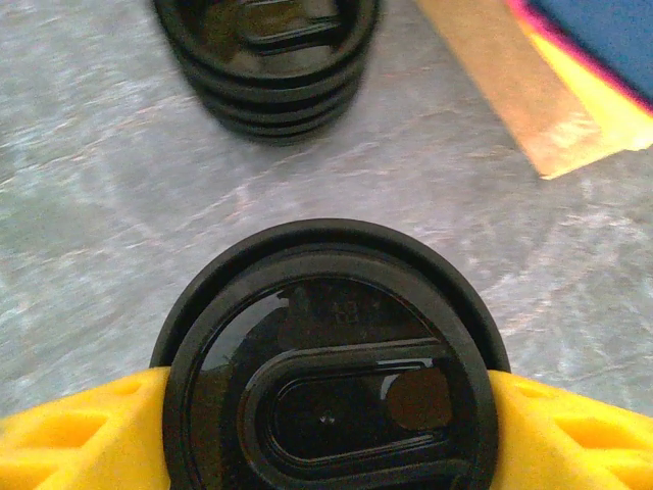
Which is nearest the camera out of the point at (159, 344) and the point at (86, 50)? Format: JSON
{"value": "point at (159, 344)"}
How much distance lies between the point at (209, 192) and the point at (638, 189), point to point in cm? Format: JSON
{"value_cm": 23.8}
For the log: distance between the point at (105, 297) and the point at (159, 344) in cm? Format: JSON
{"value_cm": 13.0}
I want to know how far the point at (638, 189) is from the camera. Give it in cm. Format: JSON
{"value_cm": 22.3}
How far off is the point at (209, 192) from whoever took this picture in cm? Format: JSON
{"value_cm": 20.9}
